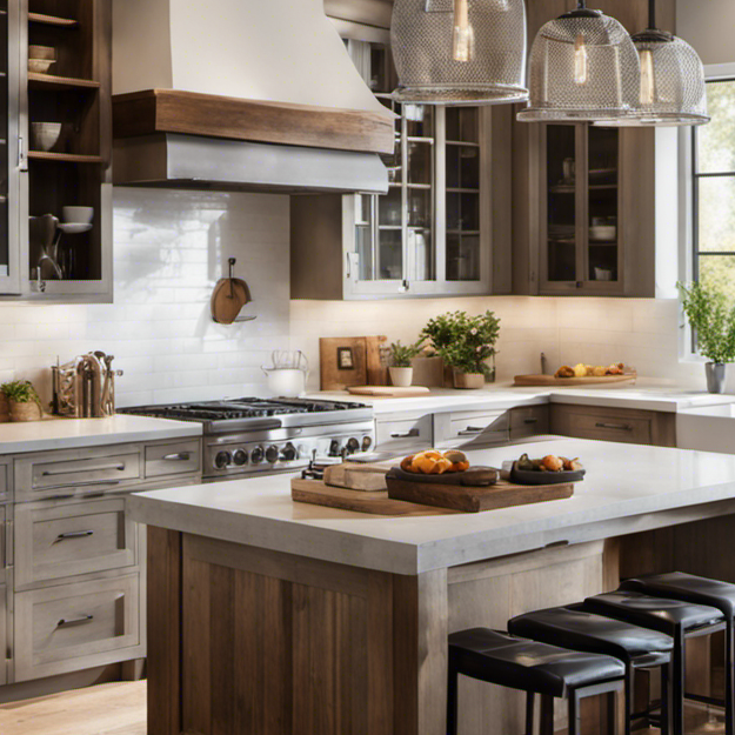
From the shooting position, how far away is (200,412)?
19.3 feet

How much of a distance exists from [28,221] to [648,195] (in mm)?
3185

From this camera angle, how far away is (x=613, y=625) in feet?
12.5

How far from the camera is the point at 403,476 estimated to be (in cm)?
368

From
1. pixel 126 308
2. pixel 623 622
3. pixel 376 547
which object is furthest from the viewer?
pixel 126 308

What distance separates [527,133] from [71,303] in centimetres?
279

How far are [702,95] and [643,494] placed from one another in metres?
1.14

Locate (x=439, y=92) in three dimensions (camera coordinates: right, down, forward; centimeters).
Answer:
(16, -62, 307)

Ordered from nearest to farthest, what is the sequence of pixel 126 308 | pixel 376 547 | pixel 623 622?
pixel 376 547 < pixel 623 622 < pixel 126 308

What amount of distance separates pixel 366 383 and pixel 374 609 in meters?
3.67

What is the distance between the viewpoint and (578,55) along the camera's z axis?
3.35 meters

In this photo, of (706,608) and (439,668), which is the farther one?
(706,608)

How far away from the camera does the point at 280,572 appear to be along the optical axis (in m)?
3.65

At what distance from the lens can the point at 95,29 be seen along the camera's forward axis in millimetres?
5762

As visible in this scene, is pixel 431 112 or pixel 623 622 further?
pixel 431 112

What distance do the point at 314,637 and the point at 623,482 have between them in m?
1.12

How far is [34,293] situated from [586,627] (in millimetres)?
2803

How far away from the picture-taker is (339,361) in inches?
274

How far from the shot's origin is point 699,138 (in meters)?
7.26

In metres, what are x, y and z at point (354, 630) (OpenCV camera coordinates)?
(-0.03, 0.68, 3.48)

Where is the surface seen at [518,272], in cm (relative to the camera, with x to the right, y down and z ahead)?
(83, -52, 739)

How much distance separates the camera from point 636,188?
700 centimetres

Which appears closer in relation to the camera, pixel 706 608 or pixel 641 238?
pixel 706 608
